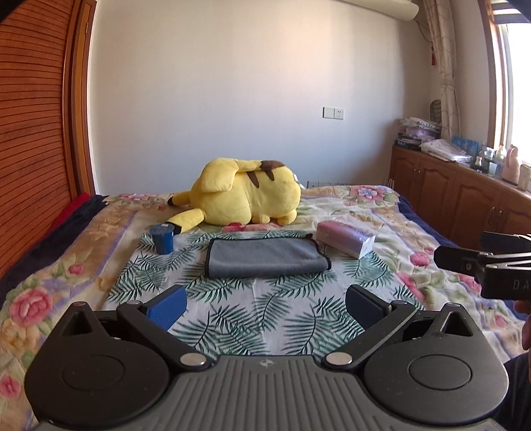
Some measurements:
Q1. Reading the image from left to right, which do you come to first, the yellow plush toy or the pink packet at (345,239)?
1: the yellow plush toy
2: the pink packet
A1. 1: the yellow plush toy

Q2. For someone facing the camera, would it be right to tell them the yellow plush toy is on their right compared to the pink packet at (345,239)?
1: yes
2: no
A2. 1: yes

